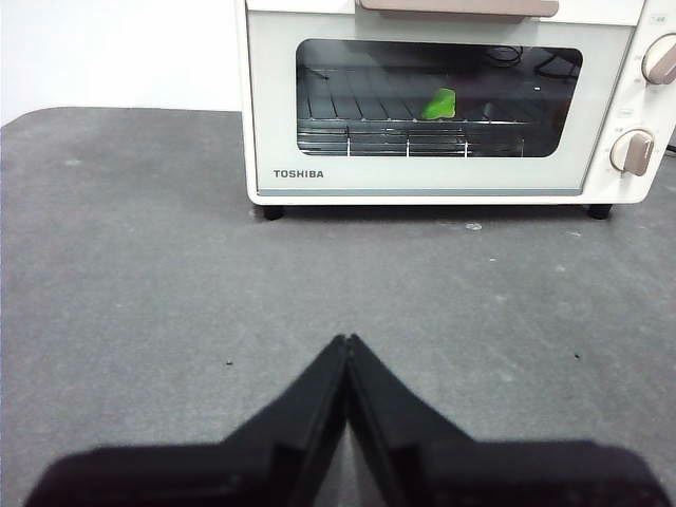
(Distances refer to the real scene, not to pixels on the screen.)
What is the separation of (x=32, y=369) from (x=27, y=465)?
0.068m

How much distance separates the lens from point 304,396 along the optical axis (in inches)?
3.70

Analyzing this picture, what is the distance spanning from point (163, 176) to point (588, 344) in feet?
1.411

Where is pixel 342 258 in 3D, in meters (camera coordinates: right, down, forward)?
(-0.003, 0.004, 0.393)

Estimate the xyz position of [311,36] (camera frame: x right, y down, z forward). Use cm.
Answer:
(-2.5, -15.5, 34.3)

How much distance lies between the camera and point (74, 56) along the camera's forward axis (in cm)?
67.5

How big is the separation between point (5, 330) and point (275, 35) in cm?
26.5

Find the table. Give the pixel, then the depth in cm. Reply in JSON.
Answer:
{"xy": [128, 275], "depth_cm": 36.1}

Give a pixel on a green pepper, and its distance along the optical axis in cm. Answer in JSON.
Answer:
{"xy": [440, 102], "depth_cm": 38.5}

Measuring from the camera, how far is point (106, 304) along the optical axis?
332mm

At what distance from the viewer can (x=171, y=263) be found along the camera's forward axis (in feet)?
1.238

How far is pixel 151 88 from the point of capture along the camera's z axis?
27.87 inches

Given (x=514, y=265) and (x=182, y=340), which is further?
(x=514, y=265)

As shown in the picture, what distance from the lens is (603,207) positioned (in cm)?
46.1

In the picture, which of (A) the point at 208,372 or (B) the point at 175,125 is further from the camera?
(B) the point at 175,125

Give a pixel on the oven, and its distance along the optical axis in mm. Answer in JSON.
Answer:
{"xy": [263, 105], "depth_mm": 364}

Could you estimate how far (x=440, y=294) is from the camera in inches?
14.08

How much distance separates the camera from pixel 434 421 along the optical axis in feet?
0.277

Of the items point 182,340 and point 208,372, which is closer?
point 208,372

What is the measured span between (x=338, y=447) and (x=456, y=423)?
0.573 feet
